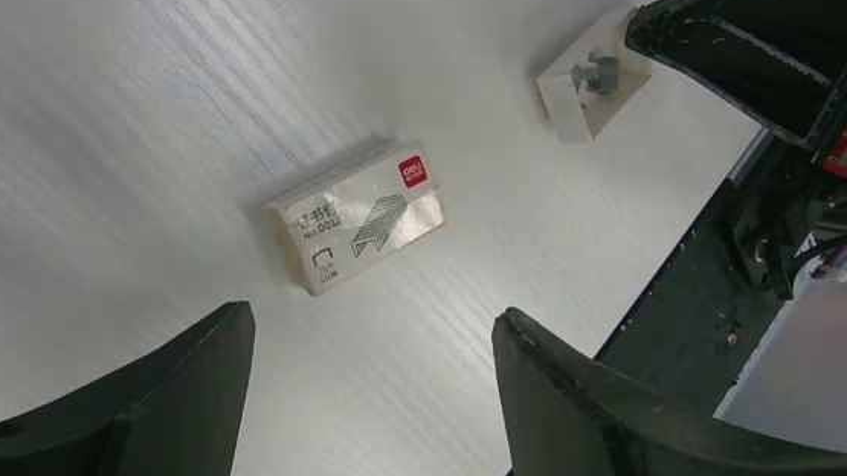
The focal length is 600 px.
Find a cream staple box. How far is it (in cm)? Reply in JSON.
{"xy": [356, 214], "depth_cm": 18.2}
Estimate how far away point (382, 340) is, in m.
0.219
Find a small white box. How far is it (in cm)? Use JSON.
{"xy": [580, 115], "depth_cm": 23.0}
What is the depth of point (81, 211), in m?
0.157
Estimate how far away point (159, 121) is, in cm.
16.2
